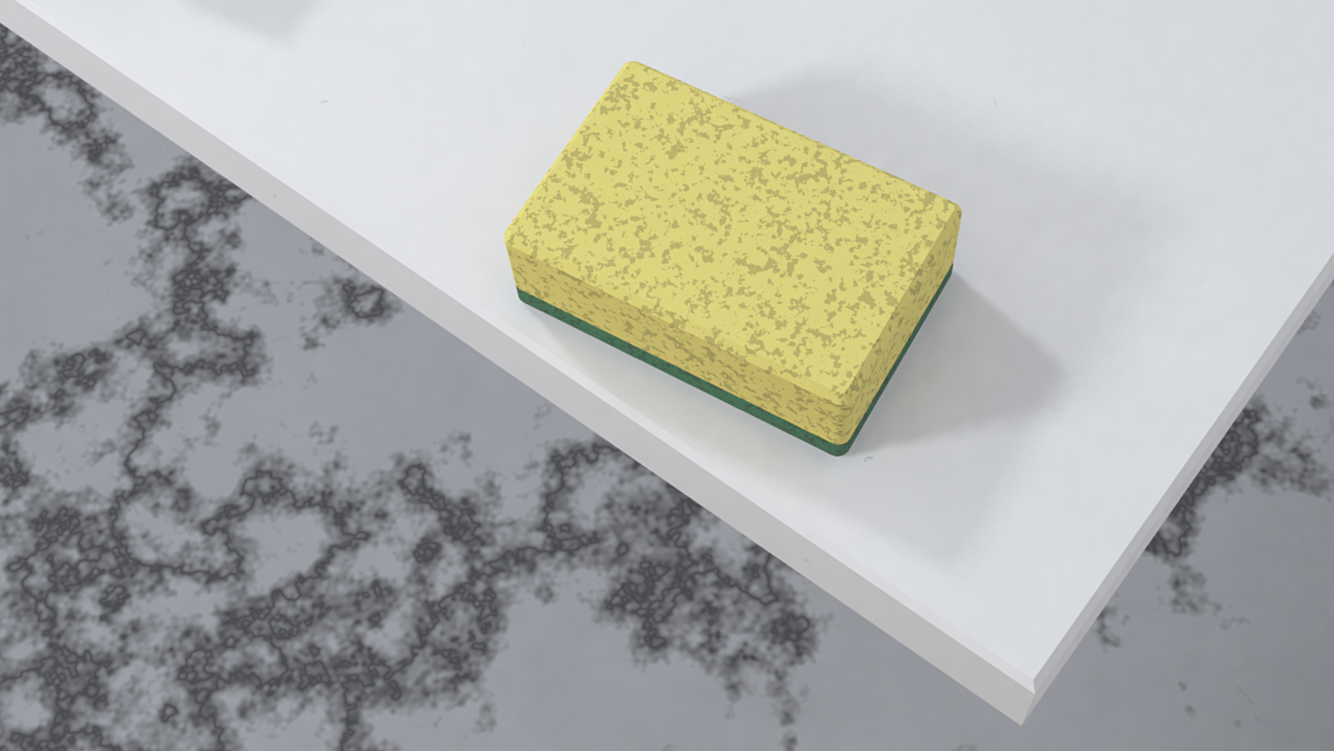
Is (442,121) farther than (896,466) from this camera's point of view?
Yes

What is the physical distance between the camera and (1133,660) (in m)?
1.218

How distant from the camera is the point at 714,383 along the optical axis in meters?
0.457

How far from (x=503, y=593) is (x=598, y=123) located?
0.830 meters

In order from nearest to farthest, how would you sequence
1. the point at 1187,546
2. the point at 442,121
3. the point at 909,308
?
the point at 909,308, the point at 442,121, the point at 1187,546

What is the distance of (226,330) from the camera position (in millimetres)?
1369

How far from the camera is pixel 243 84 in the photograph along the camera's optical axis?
51.8cm

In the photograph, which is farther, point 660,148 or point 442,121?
point 442,121

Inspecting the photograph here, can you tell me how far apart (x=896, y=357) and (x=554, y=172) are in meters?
0.097

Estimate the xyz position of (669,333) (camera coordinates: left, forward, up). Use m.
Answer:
(-0.001, 0.446, 0.010)

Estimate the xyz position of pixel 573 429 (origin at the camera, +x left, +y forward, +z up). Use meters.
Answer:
(0.067, 1.317, -0.039)

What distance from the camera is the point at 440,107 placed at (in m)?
0.510

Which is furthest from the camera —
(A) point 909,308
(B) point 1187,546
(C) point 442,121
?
(B) point 1187,546

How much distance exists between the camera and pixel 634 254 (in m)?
0.448

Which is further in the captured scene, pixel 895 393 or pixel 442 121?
pixel 442 121

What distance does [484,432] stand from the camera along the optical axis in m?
1.319

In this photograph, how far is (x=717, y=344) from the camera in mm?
438

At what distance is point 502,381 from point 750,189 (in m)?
0.895

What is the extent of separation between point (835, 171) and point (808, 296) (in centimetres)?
3.7

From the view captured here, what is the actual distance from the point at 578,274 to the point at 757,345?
0.048 metres

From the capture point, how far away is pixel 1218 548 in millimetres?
1250

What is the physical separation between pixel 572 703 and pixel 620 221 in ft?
2.673

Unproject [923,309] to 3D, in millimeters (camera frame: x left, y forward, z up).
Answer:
(-65, 462, 17)
